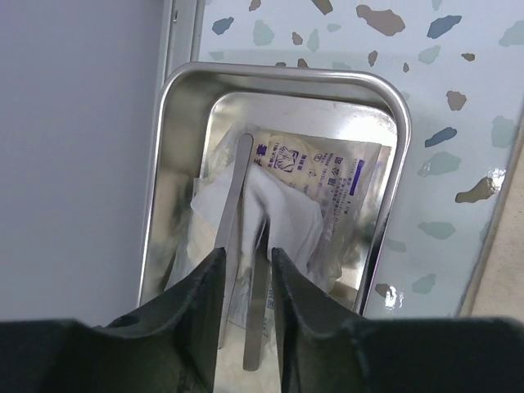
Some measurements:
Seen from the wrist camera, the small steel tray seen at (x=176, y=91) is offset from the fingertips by 2.0 inches left.
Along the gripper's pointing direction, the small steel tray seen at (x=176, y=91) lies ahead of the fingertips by 4.4 inches.
